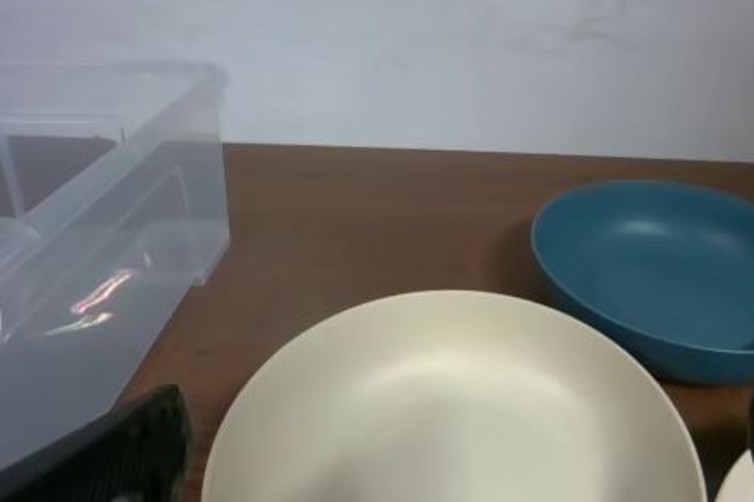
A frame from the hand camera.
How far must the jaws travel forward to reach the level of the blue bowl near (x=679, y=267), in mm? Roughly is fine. 305
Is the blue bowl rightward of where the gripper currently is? Yes.
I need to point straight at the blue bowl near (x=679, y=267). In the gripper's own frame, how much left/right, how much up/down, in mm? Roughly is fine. 172 right / 148 down
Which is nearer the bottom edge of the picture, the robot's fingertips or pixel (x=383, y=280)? The robot's fingertips.
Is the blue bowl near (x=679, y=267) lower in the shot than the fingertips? No.
